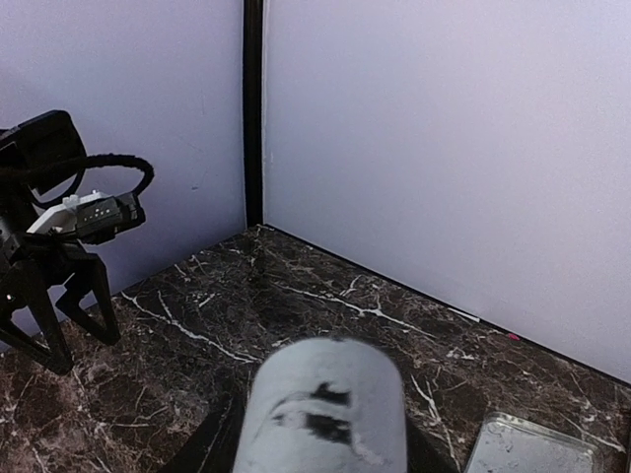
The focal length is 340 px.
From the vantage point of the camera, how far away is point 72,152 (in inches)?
10.20

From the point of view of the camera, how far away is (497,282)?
1.608 feet

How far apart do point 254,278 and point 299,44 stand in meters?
0.443

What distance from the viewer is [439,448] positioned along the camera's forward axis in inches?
12.26

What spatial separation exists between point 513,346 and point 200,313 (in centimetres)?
49.6

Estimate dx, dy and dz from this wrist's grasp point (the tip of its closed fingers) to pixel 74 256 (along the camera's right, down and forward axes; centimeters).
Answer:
(-19.8, -3.5, 14.8)

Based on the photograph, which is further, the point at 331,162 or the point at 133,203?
the point at 331,162

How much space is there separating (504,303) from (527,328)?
0.215 feet

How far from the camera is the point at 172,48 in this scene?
0.501m

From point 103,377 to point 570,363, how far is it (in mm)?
694

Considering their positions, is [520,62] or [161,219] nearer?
[520,62]

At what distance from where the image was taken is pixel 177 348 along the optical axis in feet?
1.421

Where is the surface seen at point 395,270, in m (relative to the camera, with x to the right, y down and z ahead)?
(0.167, 0.062, 0.615)

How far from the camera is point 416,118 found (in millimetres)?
487

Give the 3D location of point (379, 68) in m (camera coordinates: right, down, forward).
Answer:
(0.118, -0.273, 0.492)

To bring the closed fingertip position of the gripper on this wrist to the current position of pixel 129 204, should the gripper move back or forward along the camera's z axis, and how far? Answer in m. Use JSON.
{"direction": "forward", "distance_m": 0.132}

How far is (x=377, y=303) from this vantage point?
54.2 cm

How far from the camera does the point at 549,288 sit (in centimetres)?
43.0

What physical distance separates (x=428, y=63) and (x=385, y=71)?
0.076m

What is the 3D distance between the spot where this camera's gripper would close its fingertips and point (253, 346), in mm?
376

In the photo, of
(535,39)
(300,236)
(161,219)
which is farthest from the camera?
(300,236)

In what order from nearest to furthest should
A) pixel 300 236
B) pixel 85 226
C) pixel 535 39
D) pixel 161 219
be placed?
pixel 85 226 < pixel 535 39 < pixel 161 219 < pixel 300 236

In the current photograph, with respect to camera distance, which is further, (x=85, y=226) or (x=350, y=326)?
(x=350, y=326)

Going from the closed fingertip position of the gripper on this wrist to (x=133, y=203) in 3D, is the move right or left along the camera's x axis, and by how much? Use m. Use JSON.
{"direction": "left", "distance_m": 0.128}

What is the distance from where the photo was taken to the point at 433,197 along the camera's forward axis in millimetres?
517

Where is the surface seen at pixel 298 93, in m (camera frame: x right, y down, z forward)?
(-0.015, -0.278, 0.612)

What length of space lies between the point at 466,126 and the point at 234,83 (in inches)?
18.08
